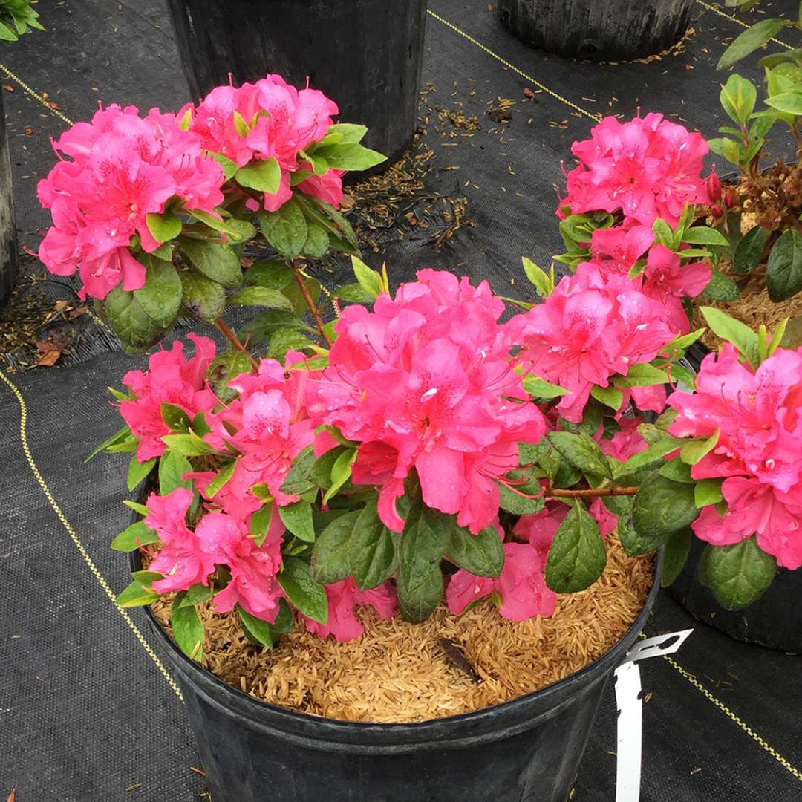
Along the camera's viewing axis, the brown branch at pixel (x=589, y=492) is 761 millimetres out.
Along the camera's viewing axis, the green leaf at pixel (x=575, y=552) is 756 millimetres out.
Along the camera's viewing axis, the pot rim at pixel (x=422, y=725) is 760 millimetres out.
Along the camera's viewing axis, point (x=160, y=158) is 739 millimetres out.
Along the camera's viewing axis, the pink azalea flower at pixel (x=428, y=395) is 629 millimetres out.
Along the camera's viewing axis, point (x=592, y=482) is 774 millimetres out.
